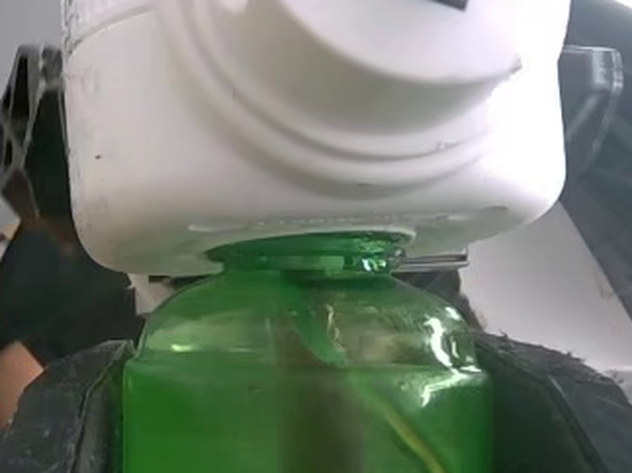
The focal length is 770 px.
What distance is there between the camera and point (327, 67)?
0.221ft

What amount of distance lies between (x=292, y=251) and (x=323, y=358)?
14 mm

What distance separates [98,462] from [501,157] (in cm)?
5.1

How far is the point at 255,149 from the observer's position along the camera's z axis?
74 millimetres

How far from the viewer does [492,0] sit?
0.072 metres

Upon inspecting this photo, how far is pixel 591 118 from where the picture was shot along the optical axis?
0.408 ft

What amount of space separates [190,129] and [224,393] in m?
0.027

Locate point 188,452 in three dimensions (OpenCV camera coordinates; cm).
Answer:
(-1.4, 2.3, 8.2)

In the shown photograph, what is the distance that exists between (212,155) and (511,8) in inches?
1.19

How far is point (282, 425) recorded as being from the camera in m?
0.080

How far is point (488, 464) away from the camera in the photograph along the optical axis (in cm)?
8.8

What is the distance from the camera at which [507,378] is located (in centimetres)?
8.7

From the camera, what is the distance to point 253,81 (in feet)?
0.234

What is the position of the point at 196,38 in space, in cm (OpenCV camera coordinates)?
(-1.2, -2.0, 7.7)

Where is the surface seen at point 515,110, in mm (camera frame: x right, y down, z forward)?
(20, -13, 82)

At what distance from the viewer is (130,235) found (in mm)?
91

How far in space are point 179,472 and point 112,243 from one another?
0.095 feet

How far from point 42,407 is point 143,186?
0.086 feet
